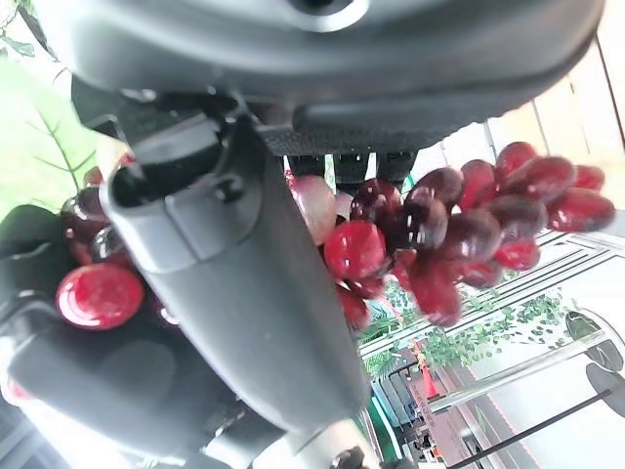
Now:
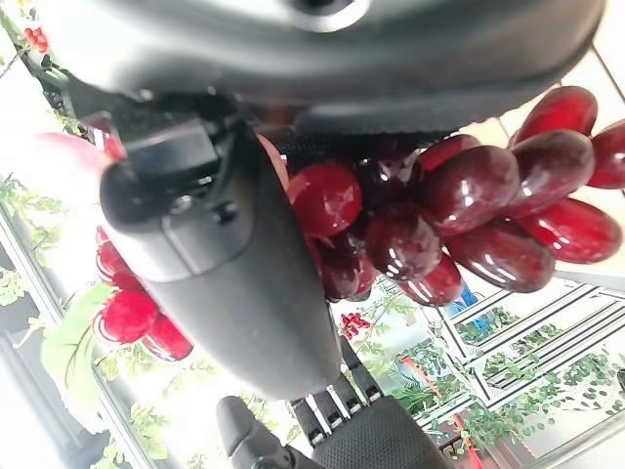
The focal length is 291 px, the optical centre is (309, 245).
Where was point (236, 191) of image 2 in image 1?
moved
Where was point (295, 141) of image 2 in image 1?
on the gripper
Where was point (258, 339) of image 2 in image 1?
moved
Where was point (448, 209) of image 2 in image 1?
moved
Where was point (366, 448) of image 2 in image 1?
hidden
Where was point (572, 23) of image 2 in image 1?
on the gripper
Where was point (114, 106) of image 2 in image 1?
on the gripper
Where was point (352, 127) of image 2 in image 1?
on the gripper
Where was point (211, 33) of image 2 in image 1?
on the gripper
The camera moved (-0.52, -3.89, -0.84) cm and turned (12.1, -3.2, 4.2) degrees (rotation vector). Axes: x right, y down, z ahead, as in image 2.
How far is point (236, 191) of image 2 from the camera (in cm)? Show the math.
Match in image 1: it moved, so can't triangulate
Estimated depth ≈ 5.6 cm
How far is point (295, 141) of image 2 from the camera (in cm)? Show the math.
Match in image 1: it moves with the camera, so can't triangulate
Estimated depth ≈ 7.7 cm
